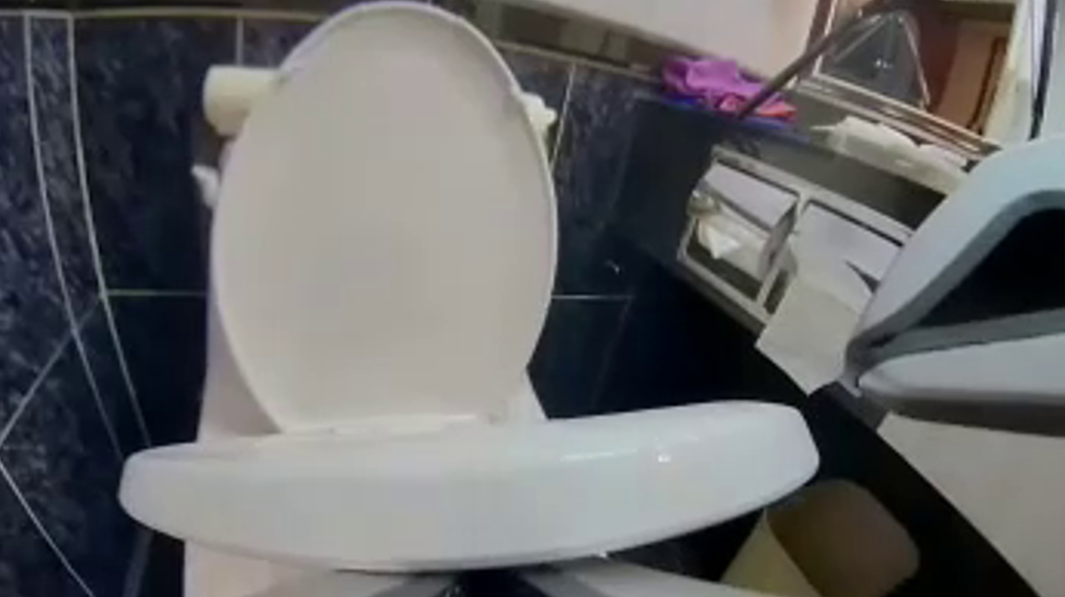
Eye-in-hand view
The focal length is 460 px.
> How wide does the lid @ 383,256 measure (inches)? Return JSON.
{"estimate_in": 13.5}
> Depth to the lid @ 383,256, please. [inches] Return JSON.
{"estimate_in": 18.3}
